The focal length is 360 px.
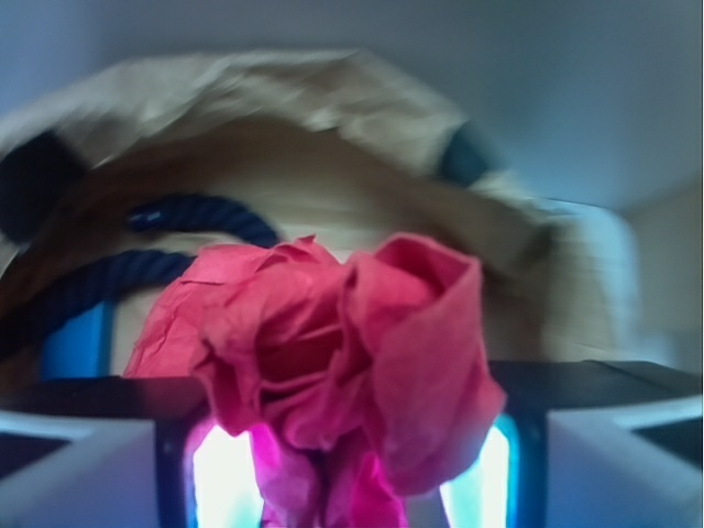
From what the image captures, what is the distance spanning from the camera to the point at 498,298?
20.5 cm
